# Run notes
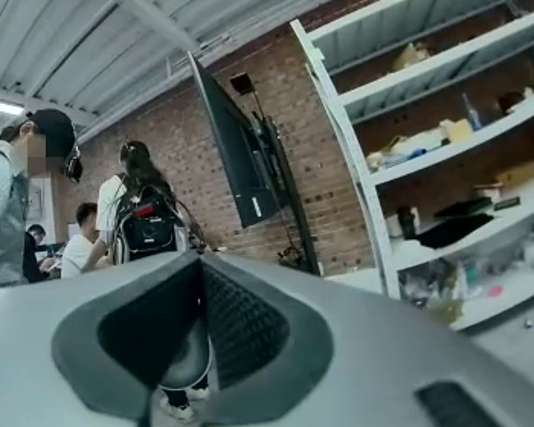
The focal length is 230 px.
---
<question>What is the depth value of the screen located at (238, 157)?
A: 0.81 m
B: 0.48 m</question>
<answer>A</answer>
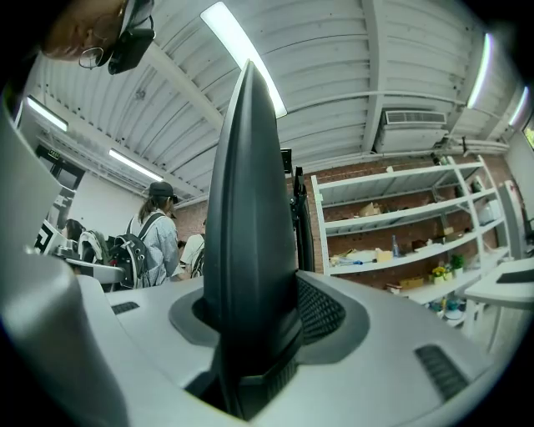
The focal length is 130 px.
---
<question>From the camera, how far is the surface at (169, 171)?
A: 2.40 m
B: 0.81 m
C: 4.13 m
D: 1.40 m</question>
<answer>A</answer>
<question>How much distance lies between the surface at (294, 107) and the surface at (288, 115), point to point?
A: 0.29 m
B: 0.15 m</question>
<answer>B</answer>
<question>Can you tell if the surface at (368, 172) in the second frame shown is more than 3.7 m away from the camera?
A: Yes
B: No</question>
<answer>B</answer>
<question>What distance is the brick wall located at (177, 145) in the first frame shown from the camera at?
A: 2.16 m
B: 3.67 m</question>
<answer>A</answer>
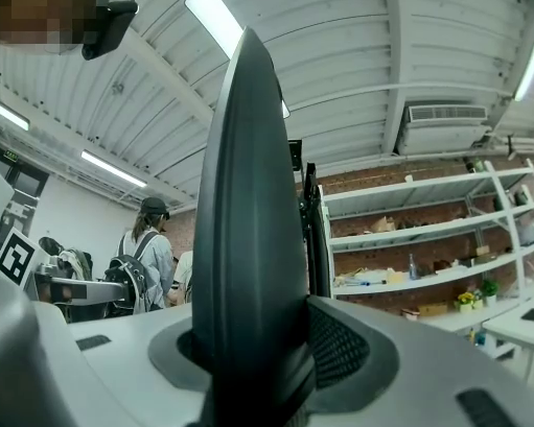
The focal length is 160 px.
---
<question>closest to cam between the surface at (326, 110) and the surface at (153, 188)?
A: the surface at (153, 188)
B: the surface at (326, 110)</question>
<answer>B</answer>
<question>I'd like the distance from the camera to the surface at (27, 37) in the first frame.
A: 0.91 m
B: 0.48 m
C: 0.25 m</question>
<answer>A</answer>
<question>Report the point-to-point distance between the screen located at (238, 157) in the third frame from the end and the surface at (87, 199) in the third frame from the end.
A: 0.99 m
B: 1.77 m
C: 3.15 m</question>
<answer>C</answer>
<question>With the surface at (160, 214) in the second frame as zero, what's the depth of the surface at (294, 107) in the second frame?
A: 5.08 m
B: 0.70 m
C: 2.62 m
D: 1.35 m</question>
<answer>B</answer>
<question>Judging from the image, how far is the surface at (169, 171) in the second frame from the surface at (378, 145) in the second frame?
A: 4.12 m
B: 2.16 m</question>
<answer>A</answer>
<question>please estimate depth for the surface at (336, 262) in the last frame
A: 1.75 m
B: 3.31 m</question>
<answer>A</answer>
